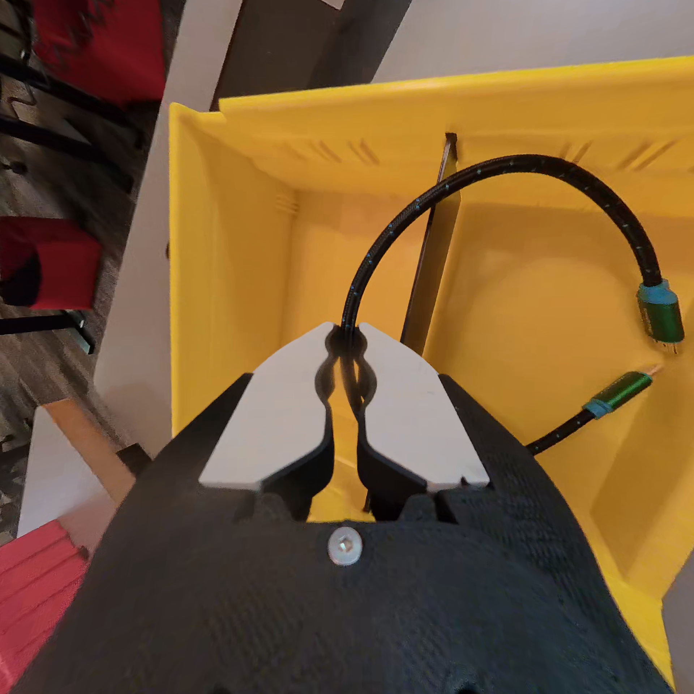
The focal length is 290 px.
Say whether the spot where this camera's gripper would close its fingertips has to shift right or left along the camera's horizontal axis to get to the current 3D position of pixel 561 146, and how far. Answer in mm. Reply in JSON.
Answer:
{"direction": "right", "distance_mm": 86}

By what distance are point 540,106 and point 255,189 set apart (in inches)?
6.73

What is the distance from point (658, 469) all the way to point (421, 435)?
0.166 m

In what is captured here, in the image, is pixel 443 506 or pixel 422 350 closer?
pixel 443 506

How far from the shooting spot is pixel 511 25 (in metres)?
0.169

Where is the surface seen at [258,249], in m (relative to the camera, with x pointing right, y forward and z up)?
(-0.067, 0.222, 0.075)

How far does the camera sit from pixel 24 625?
35.2cm

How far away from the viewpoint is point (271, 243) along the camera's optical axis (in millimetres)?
232

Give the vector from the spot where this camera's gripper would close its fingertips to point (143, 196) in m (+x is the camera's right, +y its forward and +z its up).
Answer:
(-0.226, 0.180, 0.158)

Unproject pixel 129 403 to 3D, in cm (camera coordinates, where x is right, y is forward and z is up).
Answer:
(-30.8, 41.3, -8.0)

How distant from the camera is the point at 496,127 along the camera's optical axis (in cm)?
11.4

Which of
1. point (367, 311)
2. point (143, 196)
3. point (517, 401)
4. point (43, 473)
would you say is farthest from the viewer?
point (43, 473)

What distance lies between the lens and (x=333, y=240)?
235 millimetres

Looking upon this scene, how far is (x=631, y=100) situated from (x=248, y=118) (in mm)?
150

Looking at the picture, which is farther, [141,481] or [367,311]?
[367,311]

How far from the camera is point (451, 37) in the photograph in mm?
181

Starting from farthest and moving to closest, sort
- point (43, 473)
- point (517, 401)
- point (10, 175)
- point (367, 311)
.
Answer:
point (10, 175)
point (43, 473)
point (367, 311)
point (517, 401)

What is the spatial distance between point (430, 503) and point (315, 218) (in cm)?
22.9

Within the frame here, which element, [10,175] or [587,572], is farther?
[10,175]

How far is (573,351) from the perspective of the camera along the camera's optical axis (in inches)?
7.16

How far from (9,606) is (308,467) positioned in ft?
1.907

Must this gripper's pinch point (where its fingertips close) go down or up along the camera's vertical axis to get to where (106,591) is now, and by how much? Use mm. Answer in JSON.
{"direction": "down", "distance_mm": 49}

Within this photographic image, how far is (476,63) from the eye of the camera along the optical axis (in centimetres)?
17.8

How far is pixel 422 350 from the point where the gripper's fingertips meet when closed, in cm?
8.0

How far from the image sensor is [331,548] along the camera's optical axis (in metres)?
0.050

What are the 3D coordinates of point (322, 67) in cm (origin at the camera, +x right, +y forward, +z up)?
(-1.8, 21.7, 20.9)

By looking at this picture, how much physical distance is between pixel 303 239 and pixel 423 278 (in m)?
0.140
